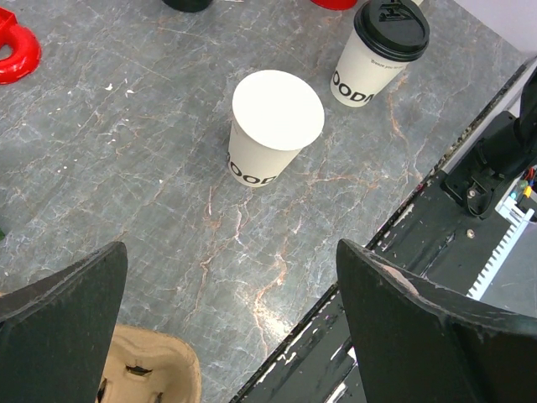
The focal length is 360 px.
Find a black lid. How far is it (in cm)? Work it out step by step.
Location: (390, 20)
Endpoints: (356, 31), (429, 31)
Size in the image = 429 − 356 = 73 px
Real size ≈ 8.6 cm
Distance = focal length × real size / size in the image = 360 × 8.6 / 73 = 42.4 cm
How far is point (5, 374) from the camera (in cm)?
7.0
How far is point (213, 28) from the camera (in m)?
0.514
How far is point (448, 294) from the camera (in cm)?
9.0
